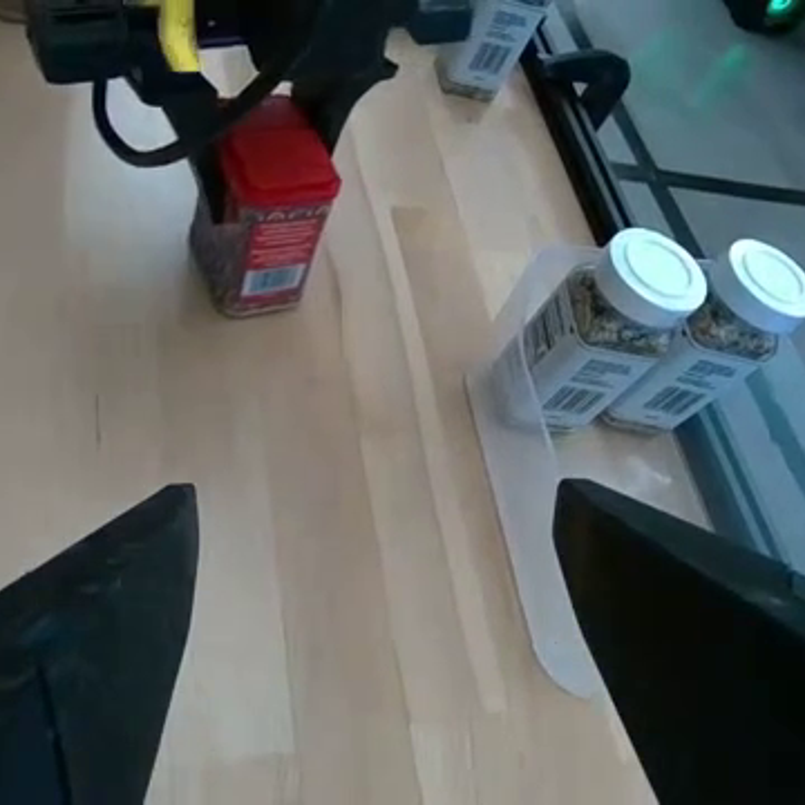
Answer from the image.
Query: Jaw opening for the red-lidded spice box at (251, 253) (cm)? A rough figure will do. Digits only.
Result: 4
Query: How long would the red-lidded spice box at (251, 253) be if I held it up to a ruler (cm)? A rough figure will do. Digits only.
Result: 10
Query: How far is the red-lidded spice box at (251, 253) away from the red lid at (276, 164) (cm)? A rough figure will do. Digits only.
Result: 4
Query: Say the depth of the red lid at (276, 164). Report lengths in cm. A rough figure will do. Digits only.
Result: 31
